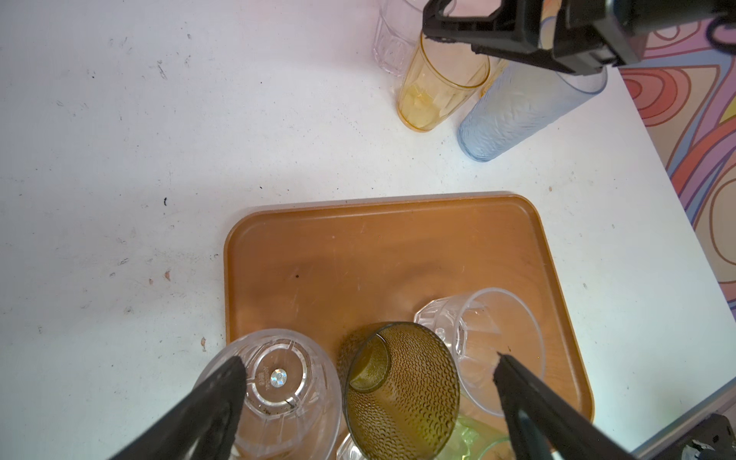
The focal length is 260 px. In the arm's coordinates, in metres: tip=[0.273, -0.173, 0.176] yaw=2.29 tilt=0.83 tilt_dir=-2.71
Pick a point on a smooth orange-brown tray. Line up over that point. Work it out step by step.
Smooth orange-brown tray: at (328, 270)
Where the gripper would land: (316, 340)
Gap right in the picture: about 0.008 m
Gap up in the picture: about 0.061 m
Picture right, in the arm's axes = (cos(yaw), sin(yaw)) = (cos(2.29), sin(2.29)) = (-0.659, 0.752)
Picture up, in the arm's axes = (-sin(yaw), cos(yaw)) = (-0.752, -0.659)
Move = gap right * picture right + gap up * picture up = 0.008 * (-0.659, 0.752) + 0.061 * (-0.752, -0.659) = (-0.051, -0.034) m
New position = tip + move = (0.273, -0.173) + (-0.051, -0.034) = (0.222, -0.207) m
Length of the move = sqrt((-0.051)^2 + (-0.034)^2) = 0.061 m
Lined up to begin with (within 0.02 m)? 0.061 >= 0.02, so no
